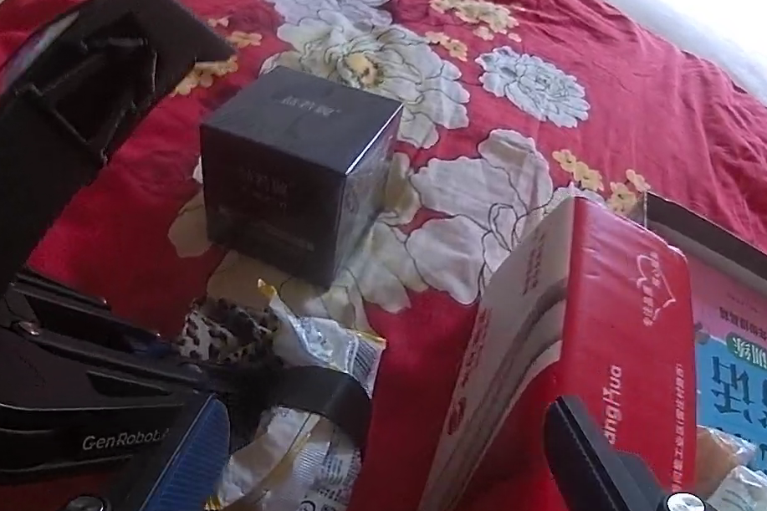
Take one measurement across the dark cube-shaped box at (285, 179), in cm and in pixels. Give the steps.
Real size ≈ 9.8 cm
Opposite edges: (260, 262), (318, 77)
Apparent size = √((318 − 260)² + (262 − 77)²) = 194 px
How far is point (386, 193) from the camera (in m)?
0.296
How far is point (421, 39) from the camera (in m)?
0.405
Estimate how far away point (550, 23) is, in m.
0.503
